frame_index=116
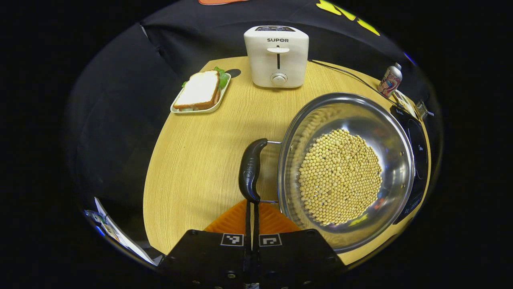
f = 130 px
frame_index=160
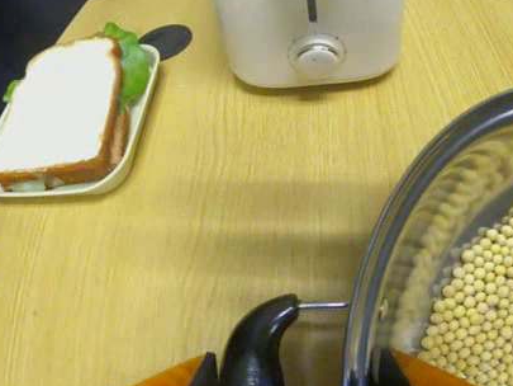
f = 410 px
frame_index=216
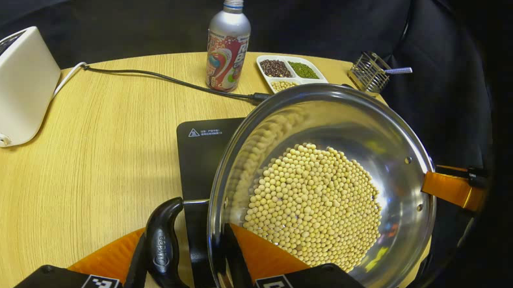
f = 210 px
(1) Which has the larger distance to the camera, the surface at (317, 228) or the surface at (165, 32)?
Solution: surface at (165, 32)
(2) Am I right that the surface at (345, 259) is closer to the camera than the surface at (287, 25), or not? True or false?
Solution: True.
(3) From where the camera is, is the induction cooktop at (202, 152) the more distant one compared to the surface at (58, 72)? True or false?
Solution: False.
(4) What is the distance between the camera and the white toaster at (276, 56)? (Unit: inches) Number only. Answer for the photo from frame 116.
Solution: 7.0
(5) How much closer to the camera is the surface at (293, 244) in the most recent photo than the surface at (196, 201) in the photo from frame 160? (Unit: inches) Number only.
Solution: 2.4
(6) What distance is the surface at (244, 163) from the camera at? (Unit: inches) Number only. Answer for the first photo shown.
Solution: 5.3
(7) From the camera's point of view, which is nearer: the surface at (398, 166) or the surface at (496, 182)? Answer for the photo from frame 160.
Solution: surface at (496, 182)
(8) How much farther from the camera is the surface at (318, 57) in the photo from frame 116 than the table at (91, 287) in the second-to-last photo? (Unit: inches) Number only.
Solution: 5.0
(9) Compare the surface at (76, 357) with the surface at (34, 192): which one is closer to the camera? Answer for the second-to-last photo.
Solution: surface at (76, 357)
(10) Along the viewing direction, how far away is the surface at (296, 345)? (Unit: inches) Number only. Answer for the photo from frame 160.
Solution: 7.3
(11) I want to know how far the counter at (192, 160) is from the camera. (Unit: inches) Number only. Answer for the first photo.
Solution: 8.5
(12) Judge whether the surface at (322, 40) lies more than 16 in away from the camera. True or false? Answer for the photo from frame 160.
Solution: False.
